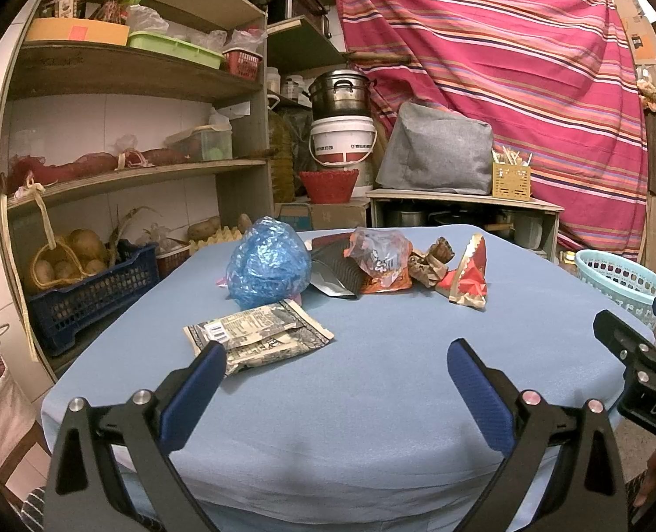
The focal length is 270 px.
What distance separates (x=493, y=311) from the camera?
26.7 centimetres

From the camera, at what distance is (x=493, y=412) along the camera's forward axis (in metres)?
0.064

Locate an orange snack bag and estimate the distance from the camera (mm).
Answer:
(380, 266), 338 mm

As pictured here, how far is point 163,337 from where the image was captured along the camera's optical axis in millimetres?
268

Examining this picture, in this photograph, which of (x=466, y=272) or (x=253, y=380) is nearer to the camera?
(x=253, y=380)

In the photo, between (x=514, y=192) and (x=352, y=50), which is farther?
(x=352, y=50)

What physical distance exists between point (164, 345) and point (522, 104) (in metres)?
1.544

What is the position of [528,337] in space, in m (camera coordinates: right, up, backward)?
(0.202, -0.073, -0.211)

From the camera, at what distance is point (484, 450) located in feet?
0.388

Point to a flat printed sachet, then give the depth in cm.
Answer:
[257,336], 24.5 cm

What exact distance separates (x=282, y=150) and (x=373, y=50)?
30.48 inches

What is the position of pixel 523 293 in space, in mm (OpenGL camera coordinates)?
(262, -39, -292)

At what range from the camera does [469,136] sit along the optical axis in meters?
0.829

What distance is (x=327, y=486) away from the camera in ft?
0.379

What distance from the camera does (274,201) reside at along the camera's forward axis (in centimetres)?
104.1

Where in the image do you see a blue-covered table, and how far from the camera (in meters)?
(378, 390), 0.187 meters

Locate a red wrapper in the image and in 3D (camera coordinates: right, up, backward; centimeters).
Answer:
(468,277), at (16.2, -1.3, -28.3)

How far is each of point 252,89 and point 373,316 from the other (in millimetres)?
926

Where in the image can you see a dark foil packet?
(334, 272)

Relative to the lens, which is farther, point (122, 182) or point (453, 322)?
point (122, 182)

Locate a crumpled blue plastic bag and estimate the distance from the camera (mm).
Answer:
(266, 270), 301 mm

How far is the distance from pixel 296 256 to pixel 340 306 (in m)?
0.079

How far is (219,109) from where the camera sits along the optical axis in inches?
34.26
